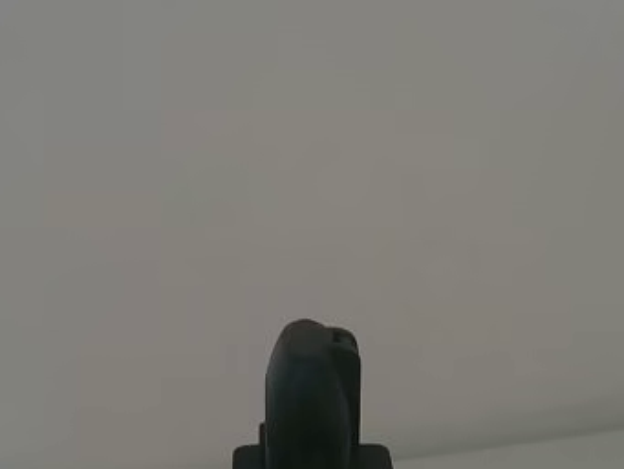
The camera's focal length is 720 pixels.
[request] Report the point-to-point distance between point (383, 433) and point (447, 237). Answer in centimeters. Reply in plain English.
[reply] Point (383, 433) and point (447, 237) sit about 18.7 cm from each other.
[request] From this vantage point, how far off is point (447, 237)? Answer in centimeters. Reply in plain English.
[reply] The distance from the camera to point (447, 237) is 52.2 cm.
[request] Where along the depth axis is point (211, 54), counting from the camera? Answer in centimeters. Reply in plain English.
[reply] Looking through the camera, point (211, 54) is about 54.5 cm away.
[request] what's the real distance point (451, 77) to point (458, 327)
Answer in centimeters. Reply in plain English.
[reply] The estimated distance from point (458, 327) to point (451, 77) is 18.1 cm.
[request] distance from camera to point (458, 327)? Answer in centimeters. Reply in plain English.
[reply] The camera is separated from point (458, 327) by 54.3 cm.
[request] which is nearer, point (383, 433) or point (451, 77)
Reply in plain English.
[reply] Looking at point (383, 433) and point (451, 77), the camera sits closer to point (451, 77).
